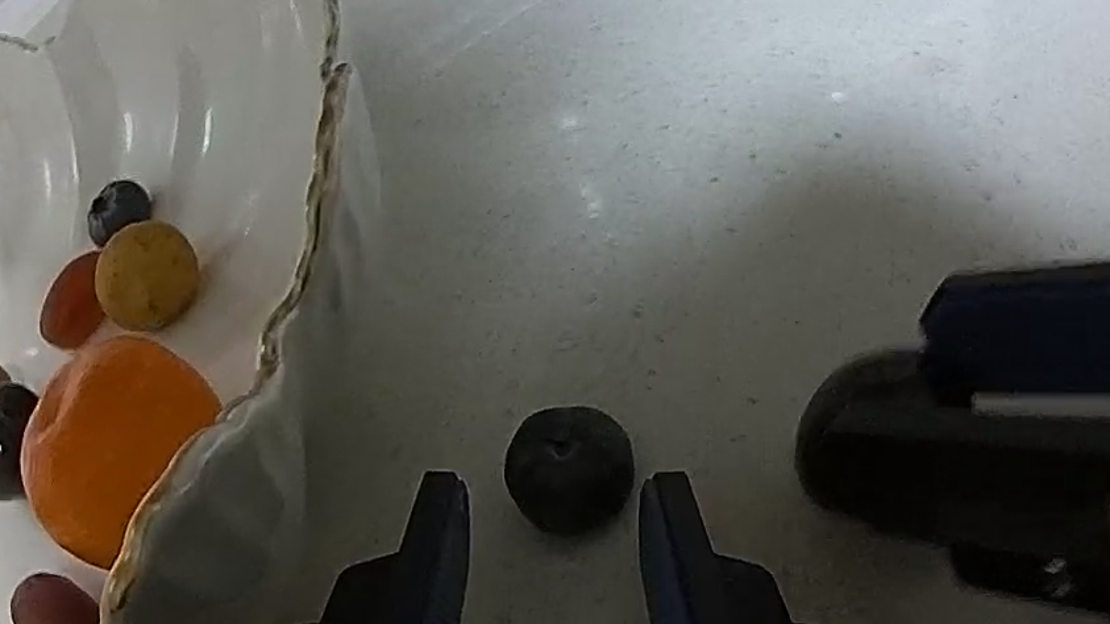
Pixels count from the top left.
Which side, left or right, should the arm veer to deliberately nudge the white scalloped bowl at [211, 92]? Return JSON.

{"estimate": "left"}

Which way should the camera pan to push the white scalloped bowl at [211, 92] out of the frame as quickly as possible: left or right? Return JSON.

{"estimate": "right"}

